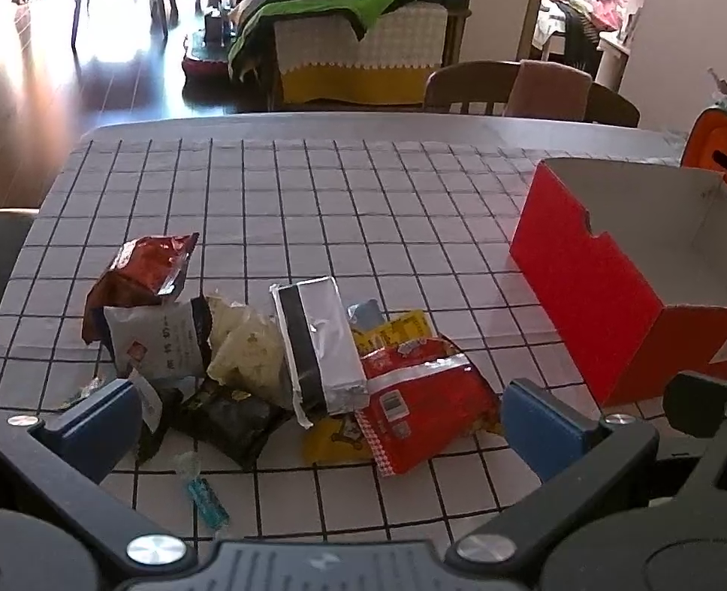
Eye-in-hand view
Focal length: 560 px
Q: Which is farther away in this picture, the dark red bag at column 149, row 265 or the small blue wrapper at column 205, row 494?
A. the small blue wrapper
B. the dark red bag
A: B
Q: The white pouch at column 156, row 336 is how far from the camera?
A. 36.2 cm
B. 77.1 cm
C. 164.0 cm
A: A
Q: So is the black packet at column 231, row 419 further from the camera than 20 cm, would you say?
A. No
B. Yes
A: B
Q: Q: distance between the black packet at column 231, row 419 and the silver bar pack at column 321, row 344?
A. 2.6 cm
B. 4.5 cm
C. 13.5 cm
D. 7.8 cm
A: D
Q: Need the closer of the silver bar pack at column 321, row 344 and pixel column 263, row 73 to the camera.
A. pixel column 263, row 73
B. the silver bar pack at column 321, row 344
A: B
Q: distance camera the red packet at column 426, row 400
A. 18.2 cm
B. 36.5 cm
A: B
